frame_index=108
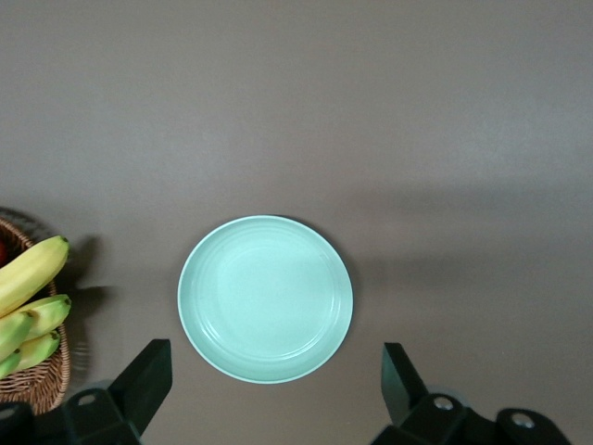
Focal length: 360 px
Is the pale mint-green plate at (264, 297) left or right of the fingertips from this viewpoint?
left
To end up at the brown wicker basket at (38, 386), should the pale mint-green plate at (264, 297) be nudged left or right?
left
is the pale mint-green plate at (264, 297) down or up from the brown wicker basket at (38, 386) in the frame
up
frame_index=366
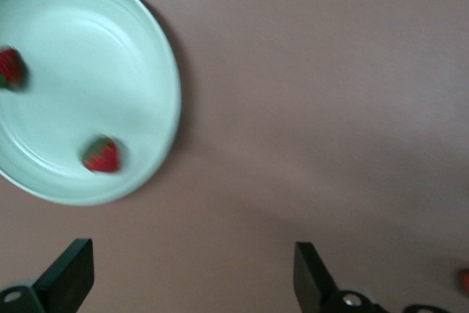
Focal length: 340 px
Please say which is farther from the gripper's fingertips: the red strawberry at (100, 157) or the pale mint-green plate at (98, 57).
pale mint-green plate
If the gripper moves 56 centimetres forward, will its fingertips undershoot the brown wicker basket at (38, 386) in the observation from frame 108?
no
